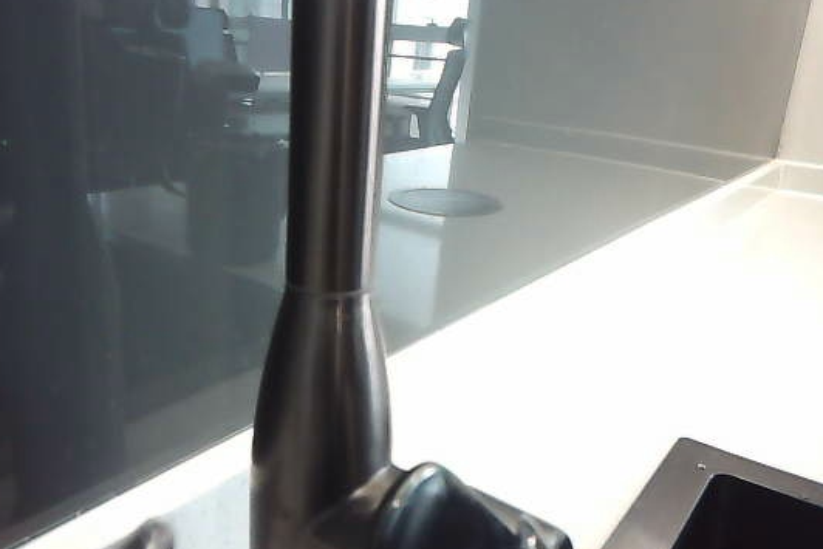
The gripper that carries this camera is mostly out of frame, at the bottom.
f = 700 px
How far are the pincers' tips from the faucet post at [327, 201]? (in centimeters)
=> Around 9.5 cm.
